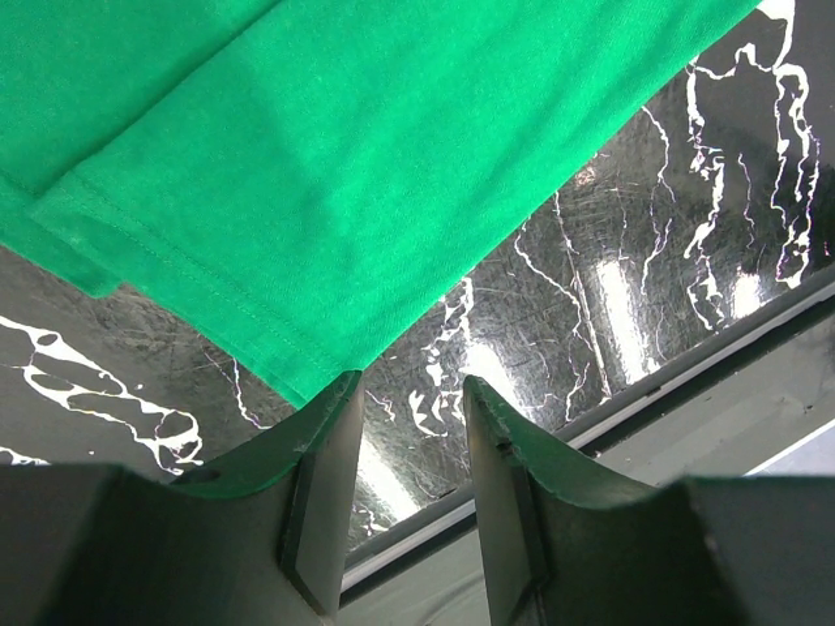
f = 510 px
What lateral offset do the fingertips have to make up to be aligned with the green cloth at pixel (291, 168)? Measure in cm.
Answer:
left by 4.6 centimetres
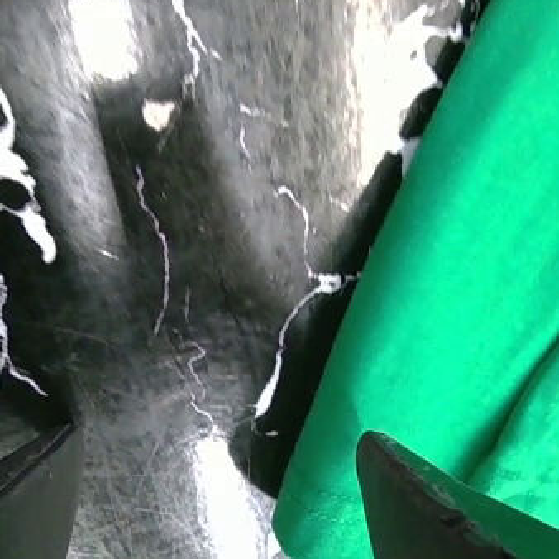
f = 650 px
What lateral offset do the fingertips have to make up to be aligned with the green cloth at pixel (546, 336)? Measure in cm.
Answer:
right by 9.2 centimetres
